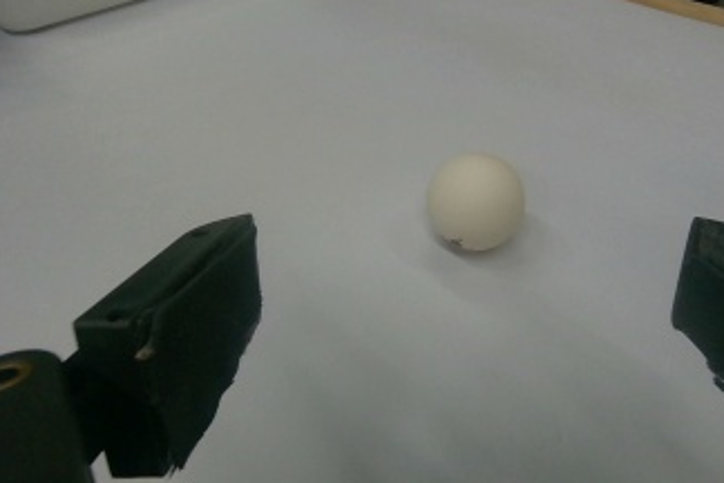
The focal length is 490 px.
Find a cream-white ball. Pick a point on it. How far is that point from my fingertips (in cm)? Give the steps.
Where the fingertips would meet: at (455, 251), depth ≈ 11.2 cm
Cream-white ball: at (474, 191), depth ≈ 18.6 cm
Forward = object depth − fingertip depth = 18.6 − 11.2 = 7.4 cm
Right of the fingertips ≈ 1.4 cm
Down from the fingertips ≈ -1.8 cm
Distance = √(forward² + right² + down²) = √(7.4² + 1.4² + (-1.8)²) = 7.7 cm
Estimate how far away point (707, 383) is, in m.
0.167
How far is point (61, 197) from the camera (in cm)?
23.2
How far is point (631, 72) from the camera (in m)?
0.320
